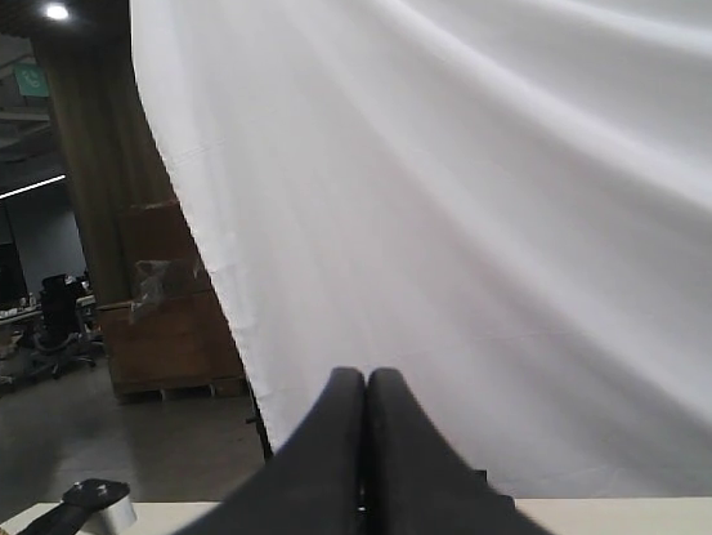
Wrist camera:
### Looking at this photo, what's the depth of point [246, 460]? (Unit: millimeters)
Approx. 2859 mm

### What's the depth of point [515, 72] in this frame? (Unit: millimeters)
Approx. 1003 mm

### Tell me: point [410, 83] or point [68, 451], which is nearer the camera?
Point [410, 83]

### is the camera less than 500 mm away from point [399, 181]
No

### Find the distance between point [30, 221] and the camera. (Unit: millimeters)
Approx. 6394 mm

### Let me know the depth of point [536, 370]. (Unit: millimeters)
Approx. 1131 mm

